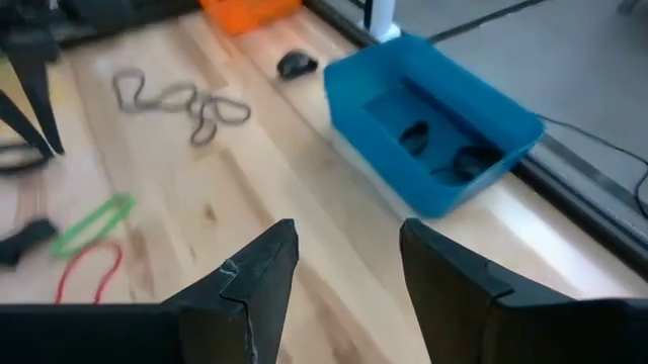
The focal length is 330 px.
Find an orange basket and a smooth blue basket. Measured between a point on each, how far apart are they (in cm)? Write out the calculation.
Orange basket: at (239, 15), depth ≈ 46.6 cm
Smooth blue basket: at (397, 85), depth ≈ 40.7 cm
Gap in the image plane ≈ 24.1 cm
Depth gap = 46.6 − 40.7 = 5.9 cm
Distance = √(gap in the image plane² + depth gap²) = √(24.1² + 5.9²) = 24.8 cm
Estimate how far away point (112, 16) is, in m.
0.245
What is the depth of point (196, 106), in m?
0.397
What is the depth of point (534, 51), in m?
1.879
